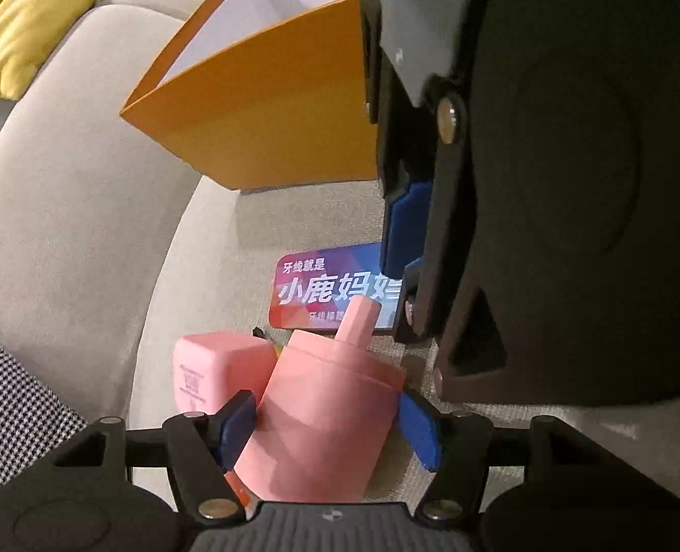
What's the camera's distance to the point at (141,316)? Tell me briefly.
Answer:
Roughly 35.2 cm.
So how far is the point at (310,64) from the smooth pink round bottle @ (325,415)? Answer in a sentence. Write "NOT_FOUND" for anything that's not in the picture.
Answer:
That's roughly 13.0 cm.
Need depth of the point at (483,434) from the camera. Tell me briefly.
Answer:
8.7 cm from the camera.
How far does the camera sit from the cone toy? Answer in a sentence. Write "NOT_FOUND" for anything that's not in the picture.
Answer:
NOT_FOUND
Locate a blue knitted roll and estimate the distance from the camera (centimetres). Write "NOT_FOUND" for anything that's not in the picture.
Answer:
NOT_FOUND
